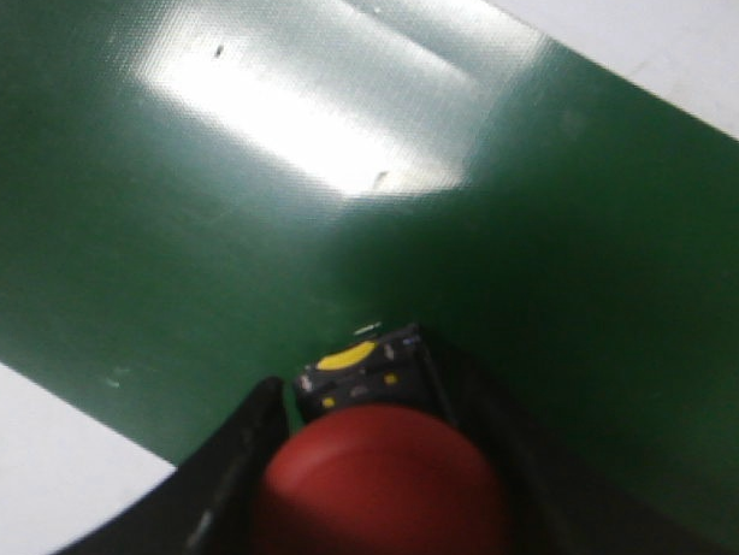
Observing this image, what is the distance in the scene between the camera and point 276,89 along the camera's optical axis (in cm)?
15.4

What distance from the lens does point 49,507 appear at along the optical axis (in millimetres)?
248

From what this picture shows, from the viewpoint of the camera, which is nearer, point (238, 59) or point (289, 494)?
point (289, 494)

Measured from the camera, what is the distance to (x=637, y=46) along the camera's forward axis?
8.47 inches

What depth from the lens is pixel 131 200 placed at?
15.9cm

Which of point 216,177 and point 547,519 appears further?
point 216,177

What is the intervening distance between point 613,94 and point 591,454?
92 mm

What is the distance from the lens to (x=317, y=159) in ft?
0.506

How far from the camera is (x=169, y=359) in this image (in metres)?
0.162

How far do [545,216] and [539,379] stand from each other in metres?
0.042

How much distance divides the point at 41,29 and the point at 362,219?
0.099 meters

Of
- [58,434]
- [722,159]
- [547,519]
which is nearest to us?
[547,519]

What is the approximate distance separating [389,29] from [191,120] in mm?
57

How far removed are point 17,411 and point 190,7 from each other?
0.182 metres

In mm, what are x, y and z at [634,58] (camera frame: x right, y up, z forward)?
(97, 80, 216)

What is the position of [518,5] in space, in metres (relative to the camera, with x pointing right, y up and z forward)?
(0.055, 0.100, 0.217)

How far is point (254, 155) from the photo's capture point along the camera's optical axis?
0.511ft

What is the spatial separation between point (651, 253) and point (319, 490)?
0.353ft

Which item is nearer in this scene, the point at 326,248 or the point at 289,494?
the point at 289,494

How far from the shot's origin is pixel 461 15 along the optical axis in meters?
0.148

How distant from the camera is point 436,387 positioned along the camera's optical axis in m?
0.116

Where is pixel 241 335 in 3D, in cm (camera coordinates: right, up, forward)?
(-3.4, -1.5, 16.0)

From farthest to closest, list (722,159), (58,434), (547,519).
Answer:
(58,434) > (722,159) > (547,519)
